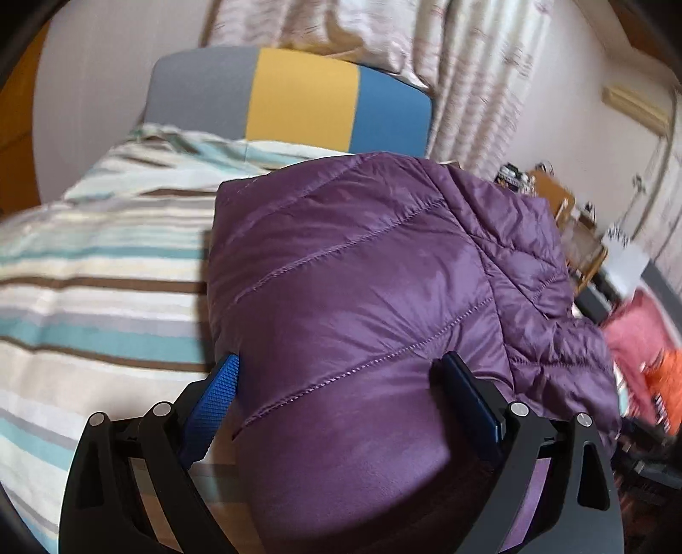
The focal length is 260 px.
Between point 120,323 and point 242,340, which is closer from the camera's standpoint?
point 242,340

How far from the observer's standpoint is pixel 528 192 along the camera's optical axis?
140.3 centimetres

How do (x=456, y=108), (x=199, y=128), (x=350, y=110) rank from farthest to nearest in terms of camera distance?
(x=456, y=108) > (x=350, y=110) > (x=199, y=128)

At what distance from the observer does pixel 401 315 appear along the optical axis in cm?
11.6

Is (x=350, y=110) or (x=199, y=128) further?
(x=350, y=110)

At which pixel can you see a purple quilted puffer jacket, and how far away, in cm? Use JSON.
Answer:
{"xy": [362, 290], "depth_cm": 12.0}

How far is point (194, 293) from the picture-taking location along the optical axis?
21.8 cm

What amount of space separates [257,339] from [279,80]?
0.929 metres

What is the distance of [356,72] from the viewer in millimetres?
765

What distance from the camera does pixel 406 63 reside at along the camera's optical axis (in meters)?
0.809

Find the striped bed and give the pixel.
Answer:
(85, 273)

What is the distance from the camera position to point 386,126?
899mm

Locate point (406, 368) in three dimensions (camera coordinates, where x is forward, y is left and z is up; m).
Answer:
(0.104, -0.027, -0.035)

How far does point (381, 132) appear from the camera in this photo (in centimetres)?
90.3

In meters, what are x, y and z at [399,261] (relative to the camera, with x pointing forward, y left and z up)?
(0.132, -0.029, 0.012)

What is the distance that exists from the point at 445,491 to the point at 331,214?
14.9 centimetres

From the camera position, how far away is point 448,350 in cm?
11.5

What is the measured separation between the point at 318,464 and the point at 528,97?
2198 millimetres

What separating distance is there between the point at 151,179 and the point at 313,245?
457 mm
